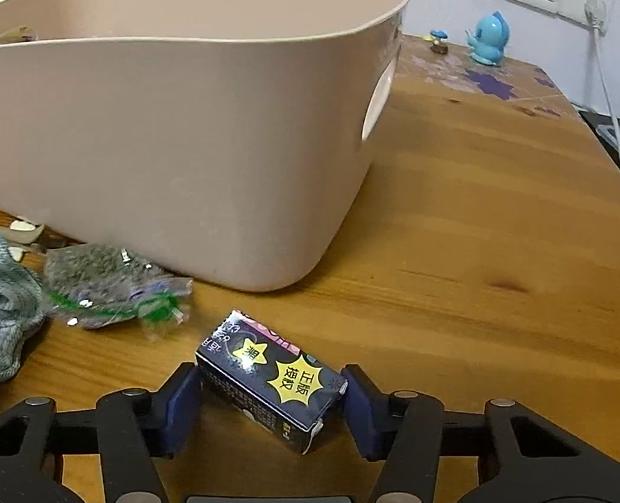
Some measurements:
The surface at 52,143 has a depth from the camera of 6.1 in.
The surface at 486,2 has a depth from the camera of 20.1 in.
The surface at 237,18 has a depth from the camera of 11.7 in.
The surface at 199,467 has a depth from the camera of 5.5 in.
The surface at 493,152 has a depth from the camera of 12.8 in.
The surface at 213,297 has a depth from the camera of 7.8 in.
